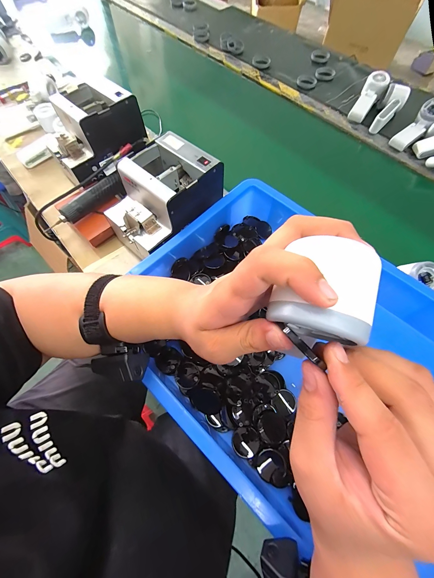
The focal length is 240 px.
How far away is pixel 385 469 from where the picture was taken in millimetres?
113

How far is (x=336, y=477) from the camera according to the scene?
135 mm

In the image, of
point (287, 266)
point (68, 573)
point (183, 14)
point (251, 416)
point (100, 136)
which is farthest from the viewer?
point (183, 14)

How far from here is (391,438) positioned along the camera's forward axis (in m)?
0.113

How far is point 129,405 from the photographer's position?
0.530 meters

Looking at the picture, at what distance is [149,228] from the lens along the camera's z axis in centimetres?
40.7

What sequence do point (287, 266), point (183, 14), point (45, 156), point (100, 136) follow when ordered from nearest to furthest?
point (287, 266)
point (100, 136)
point (45, 156)
point (183, 14)

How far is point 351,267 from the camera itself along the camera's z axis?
0.447ft

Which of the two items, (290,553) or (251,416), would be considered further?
(251,416)

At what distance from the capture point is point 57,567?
0.172 m

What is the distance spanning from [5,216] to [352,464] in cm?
163.6

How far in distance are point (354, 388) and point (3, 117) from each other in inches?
40.30

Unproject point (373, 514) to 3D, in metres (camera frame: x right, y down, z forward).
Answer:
(0.078, 0.113, 0.121)

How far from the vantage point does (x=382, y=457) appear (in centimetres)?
11.4

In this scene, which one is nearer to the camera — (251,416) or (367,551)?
(367,551)

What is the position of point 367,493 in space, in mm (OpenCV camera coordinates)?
(79, 108, 127)

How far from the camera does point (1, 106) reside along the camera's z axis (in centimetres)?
69.7

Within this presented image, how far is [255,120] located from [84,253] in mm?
743

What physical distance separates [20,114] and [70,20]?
23.89 inches

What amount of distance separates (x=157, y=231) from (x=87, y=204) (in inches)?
6.36

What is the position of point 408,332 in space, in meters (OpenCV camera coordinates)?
(0.332, 0.075, 0.419)

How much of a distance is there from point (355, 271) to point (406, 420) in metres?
0.081

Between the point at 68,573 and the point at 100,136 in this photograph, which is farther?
the point at 100,136
